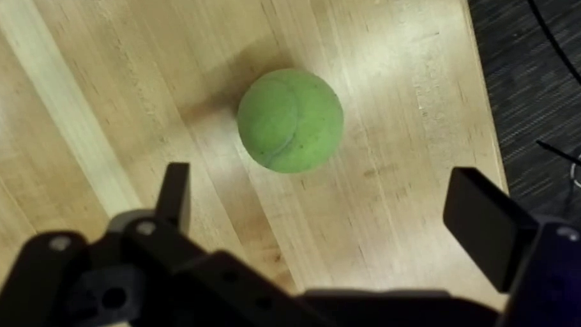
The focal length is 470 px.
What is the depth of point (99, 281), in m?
0.108
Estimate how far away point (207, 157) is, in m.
0.326
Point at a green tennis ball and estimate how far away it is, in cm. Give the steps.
Location: (290, 110)
Endpoints: (237, 121), (343, 121)
Span in the image = 343 − 237 = 106 px
True span ≈ 6.1 cm
Distance from the camera = focal length × true span / span in the image = 470 × 6.1 / 106 = 27.0 cm
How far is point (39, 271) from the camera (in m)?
0.095
